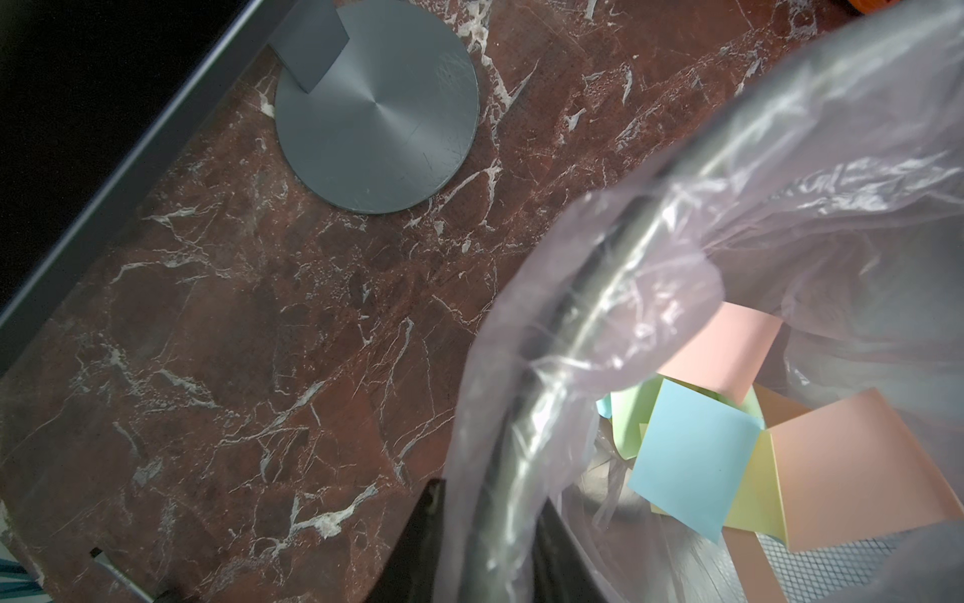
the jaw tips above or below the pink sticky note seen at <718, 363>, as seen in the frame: below
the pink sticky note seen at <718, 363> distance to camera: 202 millimeters
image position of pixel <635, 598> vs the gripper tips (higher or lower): lower
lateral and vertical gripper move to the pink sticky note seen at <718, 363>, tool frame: 142 millimeters right, then 35 millimeters down
